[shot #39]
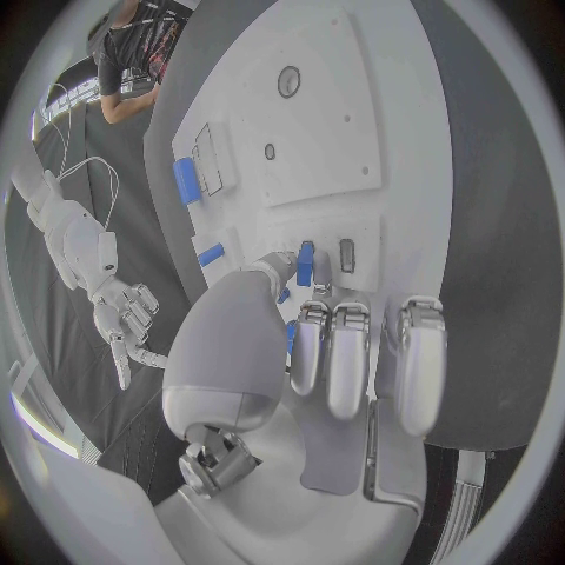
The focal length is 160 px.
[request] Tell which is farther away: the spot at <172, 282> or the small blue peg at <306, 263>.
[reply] the spot at <172, 282>
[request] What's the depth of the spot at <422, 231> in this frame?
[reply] 0.088 meters
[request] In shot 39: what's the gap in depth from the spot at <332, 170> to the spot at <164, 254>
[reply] 0.886 meters
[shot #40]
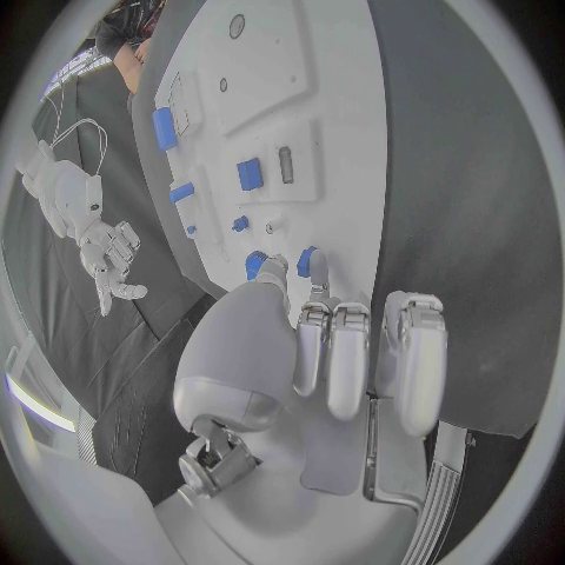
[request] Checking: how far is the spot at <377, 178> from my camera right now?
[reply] 0.094 meters
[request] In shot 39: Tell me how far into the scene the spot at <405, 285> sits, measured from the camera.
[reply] 0.112 meters
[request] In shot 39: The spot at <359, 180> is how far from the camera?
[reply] 0.096 meters
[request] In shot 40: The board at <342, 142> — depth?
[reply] 0.096 meters
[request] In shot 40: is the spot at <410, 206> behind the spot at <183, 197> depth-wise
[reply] no
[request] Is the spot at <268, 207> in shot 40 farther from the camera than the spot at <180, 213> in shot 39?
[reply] no
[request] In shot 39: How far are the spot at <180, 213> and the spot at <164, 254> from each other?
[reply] 0.925 meters
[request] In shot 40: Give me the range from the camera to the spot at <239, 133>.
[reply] 0.138 meters
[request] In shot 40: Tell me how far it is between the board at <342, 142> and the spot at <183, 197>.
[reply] 0.229 meters
